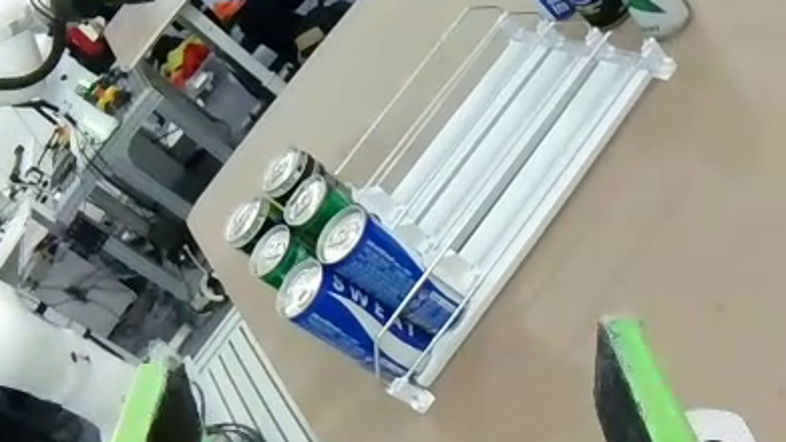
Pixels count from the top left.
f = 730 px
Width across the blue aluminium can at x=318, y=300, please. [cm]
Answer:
5
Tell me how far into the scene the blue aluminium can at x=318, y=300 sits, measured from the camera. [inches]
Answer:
21
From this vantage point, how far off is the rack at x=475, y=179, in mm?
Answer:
713
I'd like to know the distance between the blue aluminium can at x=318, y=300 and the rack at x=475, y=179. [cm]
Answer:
24
